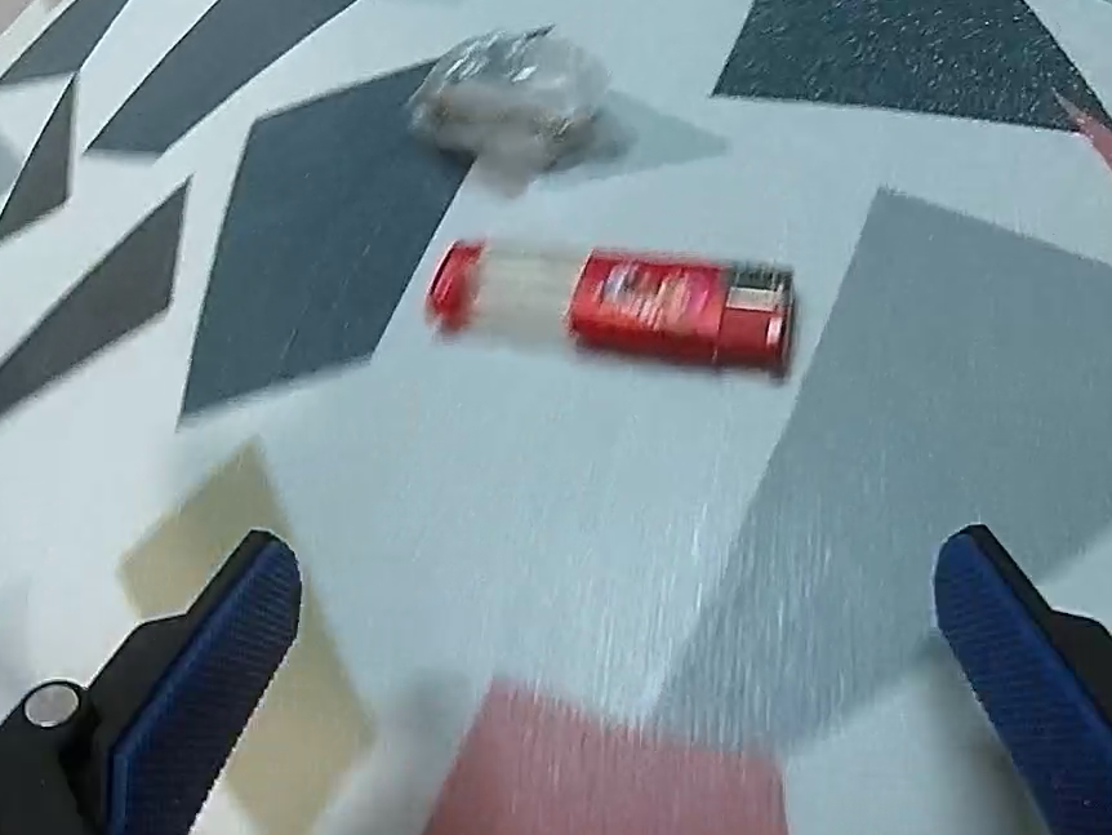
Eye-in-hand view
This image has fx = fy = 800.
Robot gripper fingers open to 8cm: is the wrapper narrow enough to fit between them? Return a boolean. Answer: True
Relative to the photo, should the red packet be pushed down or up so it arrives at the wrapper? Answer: Up.
